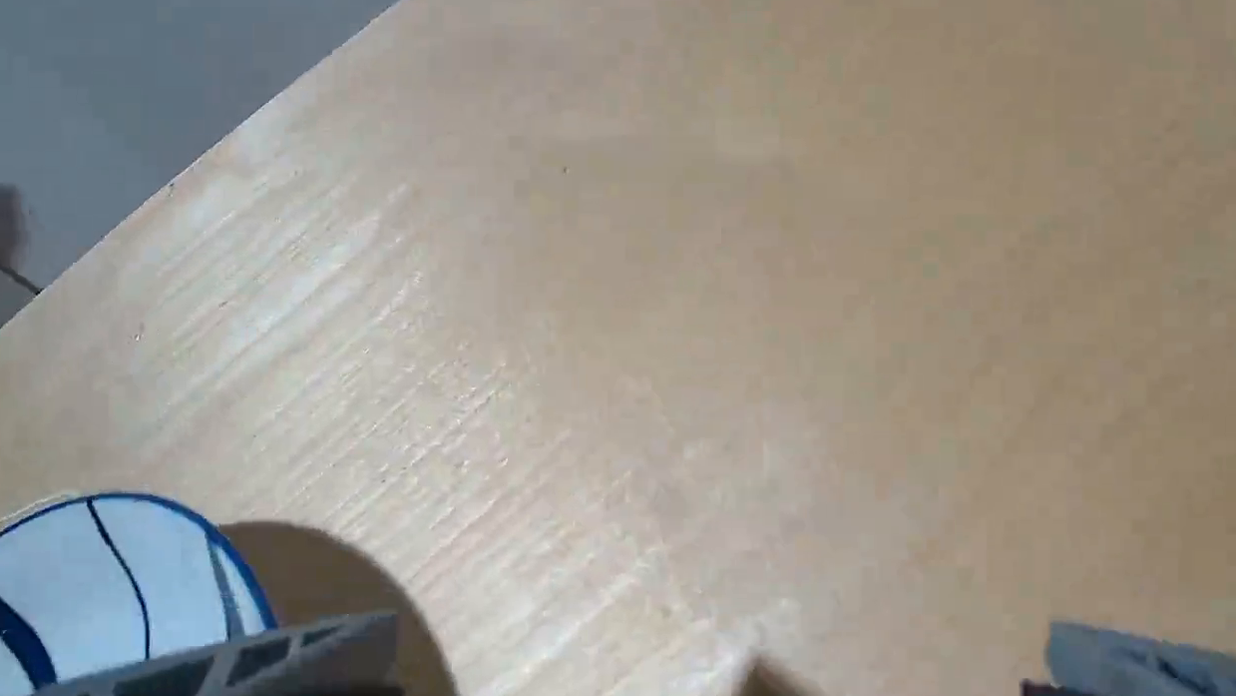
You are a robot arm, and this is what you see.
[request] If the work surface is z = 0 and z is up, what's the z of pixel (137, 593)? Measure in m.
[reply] ~0.020 meters.
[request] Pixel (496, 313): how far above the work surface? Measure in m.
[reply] ~0.000 meters.
